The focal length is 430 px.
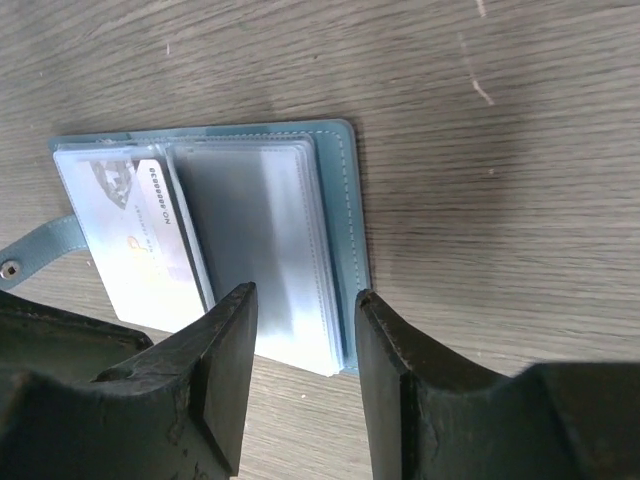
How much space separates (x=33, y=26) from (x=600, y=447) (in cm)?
23.1

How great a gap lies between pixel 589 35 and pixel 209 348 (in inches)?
4.39

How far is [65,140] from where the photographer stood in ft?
0.67

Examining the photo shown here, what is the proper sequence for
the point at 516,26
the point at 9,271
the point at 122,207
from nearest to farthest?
the point at 516,26
the point at 122,207
the point at 9,271

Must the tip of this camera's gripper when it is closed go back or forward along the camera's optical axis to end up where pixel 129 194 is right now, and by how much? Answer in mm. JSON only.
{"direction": "forward", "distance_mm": 37}

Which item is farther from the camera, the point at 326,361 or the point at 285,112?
the point at 326,361

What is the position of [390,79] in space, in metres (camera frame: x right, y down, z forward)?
(0.020, -0.046, 0.125)

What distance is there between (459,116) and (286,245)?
7.1 cm

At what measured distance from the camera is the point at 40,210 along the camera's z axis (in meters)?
0.24

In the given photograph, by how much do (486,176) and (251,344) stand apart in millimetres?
88

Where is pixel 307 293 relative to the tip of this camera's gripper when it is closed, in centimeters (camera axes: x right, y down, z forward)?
(0.1, 0.0, 1.1)

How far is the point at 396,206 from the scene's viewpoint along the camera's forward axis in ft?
0.47

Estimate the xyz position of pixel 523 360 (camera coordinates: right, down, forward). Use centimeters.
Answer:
(6.9, 4.1, 14.6)

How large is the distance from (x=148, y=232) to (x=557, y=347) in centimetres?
16.6

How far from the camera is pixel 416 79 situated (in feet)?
0.40

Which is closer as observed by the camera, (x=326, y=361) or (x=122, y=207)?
(x=326, y=361)

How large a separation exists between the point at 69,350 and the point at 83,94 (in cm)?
11.3

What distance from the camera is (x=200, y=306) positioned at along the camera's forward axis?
197mm

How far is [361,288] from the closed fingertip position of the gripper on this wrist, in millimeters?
22

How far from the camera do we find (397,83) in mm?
125

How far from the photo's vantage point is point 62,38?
0.577ft

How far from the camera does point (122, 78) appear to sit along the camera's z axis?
0.560 ft

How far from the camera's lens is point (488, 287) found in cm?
14.0

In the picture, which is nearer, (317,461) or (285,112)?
(285,112)

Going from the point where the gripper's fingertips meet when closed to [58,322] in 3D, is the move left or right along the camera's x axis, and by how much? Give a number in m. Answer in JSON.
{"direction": "left", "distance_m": 0.074}

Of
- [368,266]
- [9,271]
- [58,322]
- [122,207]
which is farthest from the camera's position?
[9,271]

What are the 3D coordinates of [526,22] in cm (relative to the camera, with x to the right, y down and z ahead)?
(5.0, -5.3, 10.5)
